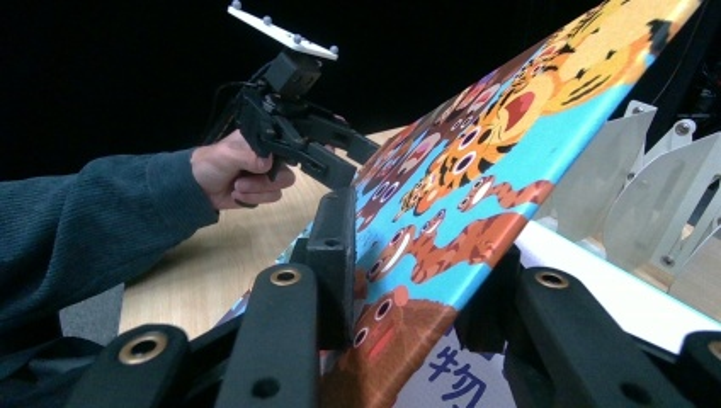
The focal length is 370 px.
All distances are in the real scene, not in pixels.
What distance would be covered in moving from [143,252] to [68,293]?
0.237 ft

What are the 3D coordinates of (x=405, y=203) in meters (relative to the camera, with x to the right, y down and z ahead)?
(0.017, 0.000, 0.134)

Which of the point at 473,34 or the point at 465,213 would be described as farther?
the point at 473,34

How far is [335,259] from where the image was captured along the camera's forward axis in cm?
7.9

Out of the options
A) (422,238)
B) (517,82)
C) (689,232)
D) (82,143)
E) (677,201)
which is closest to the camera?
(422,238)

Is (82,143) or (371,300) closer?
(371,300)

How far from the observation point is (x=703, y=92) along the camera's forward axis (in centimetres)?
138.6

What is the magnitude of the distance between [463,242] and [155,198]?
33.2 cm

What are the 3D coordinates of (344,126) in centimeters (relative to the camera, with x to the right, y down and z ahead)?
(-1.5, -7.3, 35.2)

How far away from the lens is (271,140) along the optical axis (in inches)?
10.88

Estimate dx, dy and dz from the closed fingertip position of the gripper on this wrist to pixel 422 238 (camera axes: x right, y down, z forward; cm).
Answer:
(0.6, 0.2, -2.2)

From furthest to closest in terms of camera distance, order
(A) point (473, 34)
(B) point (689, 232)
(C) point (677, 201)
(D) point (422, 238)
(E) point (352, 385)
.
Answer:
(A) point (473, 34), (B) point (689, 232), (C) point (677, 201), (D) point (422, 238), (E) point (352, 385)

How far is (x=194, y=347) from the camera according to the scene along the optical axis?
67 millimetres

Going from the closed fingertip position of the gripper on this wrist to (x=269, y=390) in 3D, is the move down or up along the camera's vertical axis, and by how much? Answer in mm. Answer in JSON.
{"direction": "down", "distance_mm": 18}

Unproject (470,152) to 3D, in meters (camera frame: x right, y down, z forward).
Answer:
(0.032, -0.015, 0.107)

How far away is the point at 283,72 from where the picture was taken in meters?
0.295

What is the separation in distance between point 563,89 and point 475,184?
1.12 inches

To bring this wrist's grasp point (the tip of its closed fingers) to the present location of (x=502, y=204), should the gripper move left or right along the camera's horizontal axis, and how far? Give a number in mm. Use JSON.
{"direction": "right", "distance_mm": 18}

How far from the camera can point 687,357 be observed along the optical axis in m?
0.057

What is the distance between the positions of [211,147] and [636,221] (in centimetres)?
36.4

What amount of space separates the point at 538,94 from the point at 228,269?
37.0 cm

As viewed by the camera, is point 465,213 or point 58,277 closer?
point 465,213

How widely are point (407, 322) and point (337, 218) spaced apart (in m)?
0.033

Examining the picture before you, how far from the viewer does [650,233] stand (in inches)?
12.39

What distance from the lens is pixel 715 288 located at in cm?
24.3

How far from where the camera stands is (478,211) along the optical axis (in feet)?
0.252

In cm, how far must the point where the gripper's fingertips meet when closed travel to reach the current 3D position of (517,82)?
6.3
